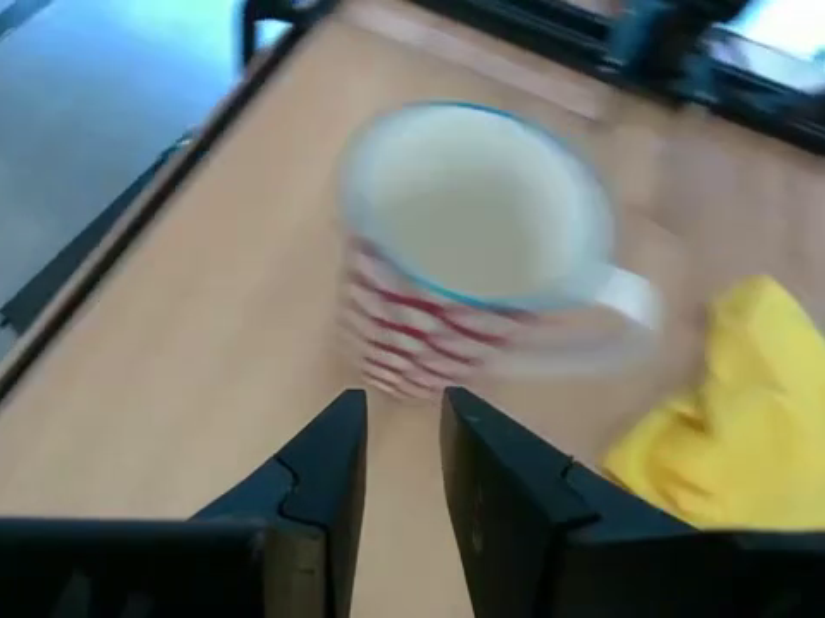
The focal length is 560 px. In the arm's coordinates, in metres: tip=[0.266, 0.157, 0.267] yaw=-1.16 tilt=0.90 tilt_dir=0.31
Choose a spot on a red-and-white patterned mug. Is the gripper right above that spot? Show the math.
Red-and-white patterned mug: at (475, 205)
Going straight down, the gripper lands at: (313, 571)
Offset right in the picture ≈ 0.038 m
Offset up in the picture ≈ 0.094 m
Picture right, in the arm's axes = (cos(yaw), sin(yaw)) = (cos(-1.16), sin(-1.16)) = (0.399, -0.917)
Picture up, in the arm's axes = (-sin(yaw), cos(yaw)) = (0.917, 0.399)
Move = offset right × picture right + offset up × picture up = 0.038 × (0.399, -0.917) + 0.094 × (0.917, 0.399) = (0.101, 0.003) m
New position = tip + move = (0.266, 0.157) + (0.101, 0.003) = (0.367, 0.160) m
Distance to move = √(0.101² + 0.003²) = 0.101 m
Lined up (within 0.02 m)? 0.101 ≥ 0.02, so no
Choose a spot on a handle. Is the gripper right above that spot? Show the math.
Handle: at (537, 359)
Going straight down, the gripper lands at: (313, 571)
Offset right in the picture ≈ 0.175 m
Offset up in the picture ≈ 0.162 m
Picture right, in the arm's axes = (cos(yaw), sin(yaw)) = (cos(-1.16), sin(-1.16)) = (0.399, -0.917)
Picture up, in the arm's axes = (-sin(yaw), cos(yaw)) = (0.917, 0.399)
Move = offset right × picture right + offset up × picture up = 0.175 × (0.399, -0.917) + 0.162 × (0.917, 0.399) = (0.218, -0.096) m
New position = tip + move = (0.266, 0.157) + (0.218, -0.096) = (0.484, 0.061) m
Distance to move = √(0.218² + (-0.096)²) = 0.238 m
Lined up (within 0.02 m)? 0.238 ≥ 0.02, so no
